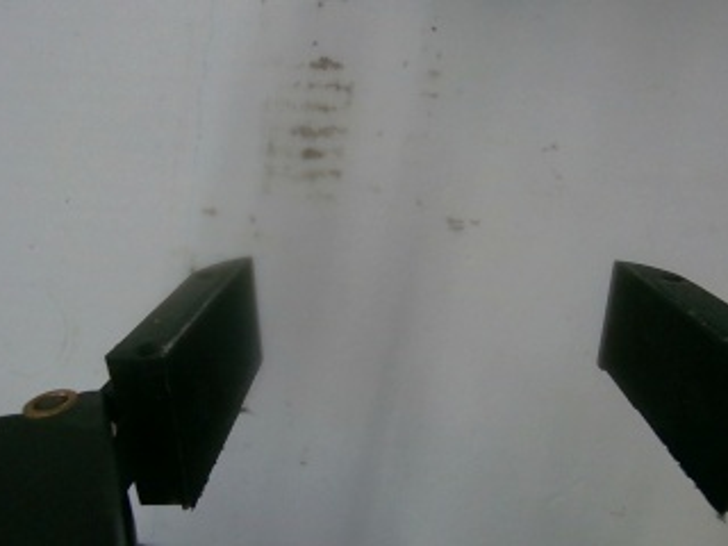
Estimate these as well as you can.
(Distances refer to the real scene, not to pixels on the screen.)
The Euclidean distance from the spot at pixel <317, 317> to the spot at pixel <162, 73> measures 149 millimeters.
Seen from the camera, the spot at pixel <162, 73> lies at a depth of 258 millimeters.
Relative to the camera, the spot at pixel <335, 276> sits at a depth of 251 millimeters.
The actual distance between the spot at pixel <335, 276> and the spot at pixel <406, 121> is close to 85 millimeters.
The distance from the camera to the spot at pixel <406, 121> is 244 millimeters.
